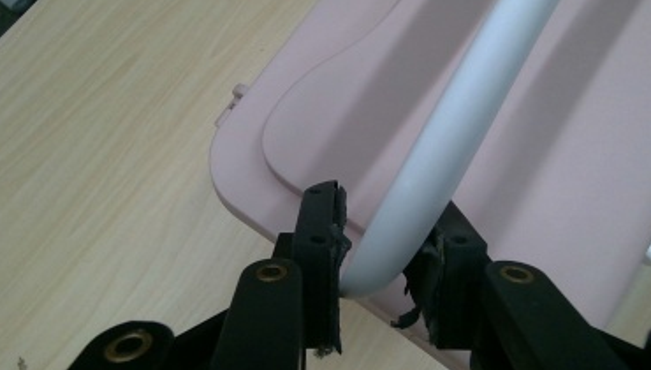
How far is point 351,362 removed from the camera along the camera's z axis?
260 millimetres

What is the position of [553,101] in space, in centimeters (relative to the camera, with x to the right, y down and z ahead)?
(8.3, -3.1, 13.6)

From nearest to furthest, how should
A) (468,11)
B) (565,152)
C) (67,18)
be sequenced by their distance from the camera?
(565,152) → (468,11) → (67,18)

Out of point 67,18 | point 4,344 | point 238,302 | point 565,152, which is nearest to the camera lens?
point 238,302

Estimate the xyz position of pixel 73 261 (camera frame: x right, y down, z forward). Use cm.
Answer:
(-19.2, 5.9, 29.3)

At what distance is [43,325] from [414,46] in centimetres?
32.0

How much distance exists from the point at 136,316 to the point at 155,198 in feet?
0.290

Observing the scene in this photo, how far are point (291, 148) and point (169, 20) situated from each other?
0.898ft

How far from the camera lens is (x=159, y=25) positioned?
13.22 inches

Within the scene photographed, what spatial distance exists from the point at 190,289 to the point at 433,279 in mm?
242

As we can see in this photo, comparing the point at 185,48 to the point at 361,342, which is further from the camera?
the point at 185,48

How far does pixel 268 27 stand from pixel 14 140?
0.752ft

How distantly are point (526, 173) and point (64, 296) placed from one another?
12.65 inches

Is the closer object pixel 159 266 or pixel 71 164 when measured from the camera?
pixel 159 266

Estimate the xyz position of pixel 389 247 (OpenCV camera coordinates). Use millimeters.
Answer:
(13, 13, 77)

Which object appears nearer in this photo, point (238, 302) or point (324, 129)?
point (238, 302)

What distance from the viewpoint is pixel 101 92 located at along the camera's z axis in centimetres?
32.5

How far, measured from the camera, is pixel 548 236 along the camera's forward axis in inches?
4.46

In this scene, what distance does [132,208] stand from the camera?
0.980 ft

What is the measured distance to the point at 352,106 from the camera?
0.133m

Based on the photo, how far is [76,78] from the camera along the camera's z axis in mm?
330

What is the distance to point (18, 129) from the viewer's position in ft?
1.061

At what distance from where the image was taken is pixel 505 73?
0.073 m
